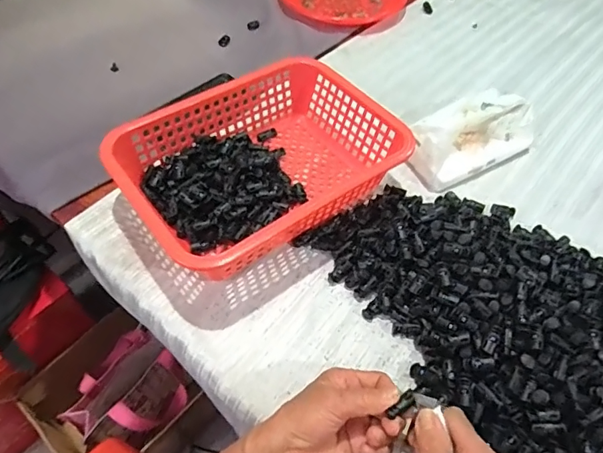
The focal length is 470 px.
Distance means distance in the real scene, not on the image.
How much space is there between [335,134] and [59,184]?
1.120ft

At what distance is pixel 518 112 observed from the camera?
594 millimetres

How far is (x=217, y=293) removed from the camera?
0.480 meters

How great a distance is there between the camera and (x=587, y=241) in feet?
1.726

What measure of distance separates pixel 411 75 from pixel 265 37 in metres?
0.241

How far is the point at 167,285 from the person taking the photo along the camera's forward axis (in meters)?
0.484

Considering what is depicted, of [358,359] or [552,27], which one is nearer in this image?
[358,359]

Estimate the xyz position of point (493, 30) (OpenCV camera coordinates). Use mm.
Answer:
(327, -333, 793)

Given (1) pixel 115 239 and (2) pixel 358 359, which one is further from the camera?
(1) pixel 115 239

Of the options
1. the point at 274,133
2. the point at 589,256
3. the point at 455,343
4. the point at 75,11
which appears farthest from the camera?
the point at 75,11

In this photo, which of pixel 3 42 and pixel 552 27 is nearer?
pixel 3 42

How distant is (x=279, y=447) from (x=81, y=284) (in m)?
0.802

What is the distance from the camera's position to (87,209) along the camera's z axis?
1.745 feet

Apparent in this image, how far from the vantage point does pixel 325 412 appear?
1.175ft

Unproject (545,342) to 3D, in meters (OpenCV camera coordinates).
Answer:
(0.218, 0.104, 0.418)

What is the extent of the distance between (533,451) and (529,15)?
29.05 inches

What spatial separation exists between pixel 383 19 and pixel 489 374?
62.3cm

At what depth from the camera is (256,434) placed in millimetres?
366

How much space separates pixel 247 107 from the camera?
1.917ft

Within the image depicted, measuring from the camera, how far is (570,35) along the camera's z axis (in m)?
0.784

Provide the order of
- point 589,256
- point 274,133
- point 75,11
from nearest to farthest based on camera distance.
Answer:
point 589,256, point 274,133, point 75,11

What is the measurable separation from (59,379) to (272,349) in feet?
1.727

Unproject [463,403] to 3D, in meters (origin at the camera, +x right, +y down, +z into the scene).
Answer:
(0.140, 0.152, 0.401)
